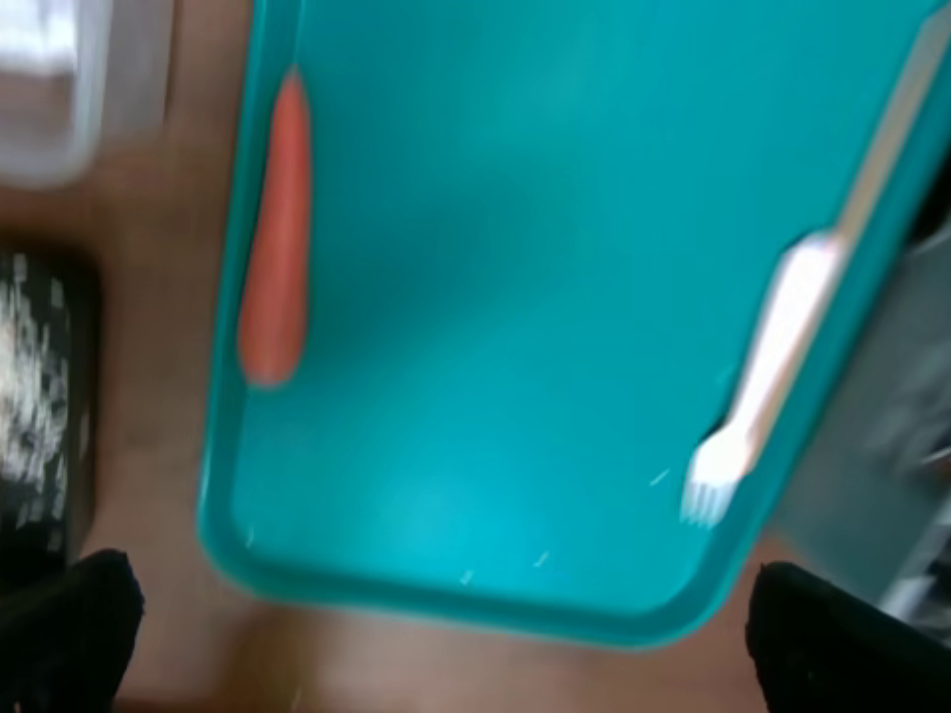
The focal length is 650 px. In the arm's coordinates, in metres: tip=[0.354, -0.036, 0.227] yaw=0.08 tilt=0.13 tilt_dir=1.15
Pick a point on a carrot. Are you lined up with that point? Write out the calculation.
Carrot: at (274, 296)
Where the gripper would land: (413, 270)
Gap right in the image ≈ -0.063 m
Gap up in the image ≈ -0.007 m
Image right, in the arm's axes = (cos(yaw), sin(yaw)) = (cos(0.08), sin(0.08)) = (0.997, 0.080)
Image up, in the arm's axes = (-sin(yaw), cos(yaw)) = (-0.080, 0.997)
Move = gap right * image right + gap up * image up = -0.063 * (0.997, 0.080) + (-0.007) * (-0.080, 0.997) = (-0.062, -0.012) m
Target = tip + move = (0.354, -0.036) + (-0.062, -0.012) = (0.292, -0.048) m
Distance to move = sqrt((-0.062)^2 + (-0.012)^2) = 0.063 m
Lined up (within 0.02 m)? 0.063 >= 0.02, so no
